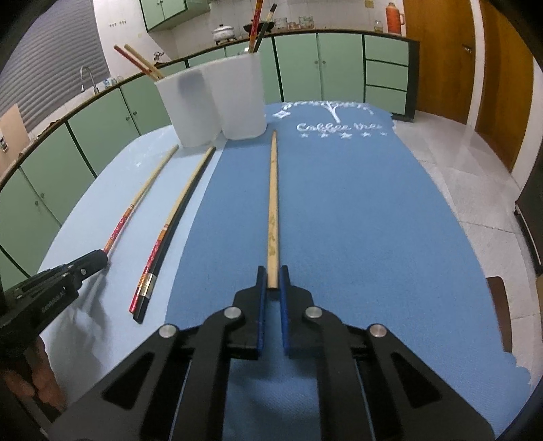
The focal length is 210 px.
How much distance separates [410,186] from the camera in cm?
17.4

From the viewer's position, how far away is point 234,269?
0.473 ft

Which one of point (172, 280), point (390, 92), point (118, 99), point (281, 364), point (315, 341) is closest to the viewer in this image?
point (315, 341)

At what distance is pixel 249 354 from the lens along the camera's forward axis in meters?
0.062

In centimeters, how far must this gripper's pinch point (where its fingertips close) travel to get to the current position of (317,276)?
2.8

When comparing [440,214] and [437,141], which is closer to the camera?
[440,214]

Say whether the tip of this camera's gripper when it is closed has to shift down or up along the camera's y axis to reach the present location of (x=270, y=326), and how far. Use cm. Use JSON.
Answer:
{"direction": "down", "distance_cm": 2.6}

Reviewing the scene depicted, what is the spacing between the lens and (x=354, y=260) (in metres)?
0.134

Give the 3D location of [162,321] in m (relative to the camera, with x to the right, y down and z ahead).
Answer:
(-0.078, 0.071, 0.120)

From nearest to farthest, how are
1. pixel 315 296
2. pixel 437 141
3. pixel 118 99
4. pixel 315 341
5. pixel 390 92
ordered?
pixel 315 341 → pixel 315 296 → pixel 118 99 → pixel 437 141 → pixel 390 92

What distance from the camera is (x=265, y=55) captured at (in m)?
1.360

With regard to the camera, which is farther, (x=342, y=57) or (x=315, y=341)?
(x=342, y=57)

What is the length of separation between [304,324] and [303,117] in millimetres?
317

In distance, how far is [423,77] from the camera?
1.337 metres

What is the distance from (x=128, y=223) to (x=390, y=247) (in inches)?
10.39

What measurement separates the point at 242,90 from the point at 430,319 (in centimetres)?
30.5

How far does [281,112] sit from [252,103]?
109 millimetres

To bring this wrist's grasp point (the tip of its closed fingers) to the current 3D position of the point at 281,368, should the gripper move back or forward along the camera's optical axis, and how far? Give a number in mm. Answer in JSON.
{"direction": "back", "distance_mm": 34}

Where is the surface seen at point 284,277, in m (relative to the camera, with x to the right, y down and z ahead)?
(0.007, 0.030, 0.112)

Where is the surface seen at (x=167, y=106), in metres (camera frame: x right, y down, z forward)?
(-0.156, -0.172, 0.246)

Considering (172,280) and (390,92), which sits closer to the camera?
(172,280)

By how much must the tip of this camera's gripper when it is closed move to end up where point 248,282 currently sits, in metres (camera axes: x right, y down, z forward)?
(-0.017, 0.004, 0.006)

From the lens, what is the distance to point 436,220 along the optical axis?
14.3cm

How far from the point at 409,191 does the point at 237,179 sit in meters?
0.177

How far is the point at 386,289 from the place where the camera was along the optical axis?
4.56 inches

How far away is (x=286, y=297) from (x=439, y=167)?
4.594 feet

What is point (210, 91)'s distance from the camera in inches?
9.15
